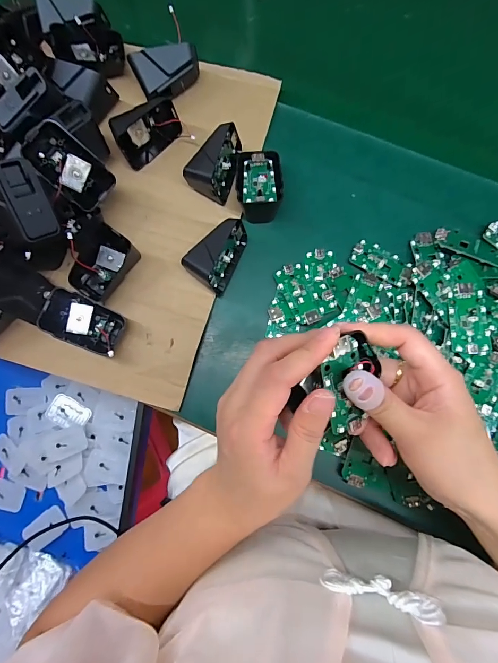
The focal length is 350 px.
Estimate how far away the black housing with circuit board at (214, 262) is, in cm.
34.0
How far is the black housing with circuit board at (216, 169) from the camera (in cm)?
35.4
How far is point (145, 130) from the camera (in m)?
0.340
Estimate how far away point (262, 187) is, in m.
0.338
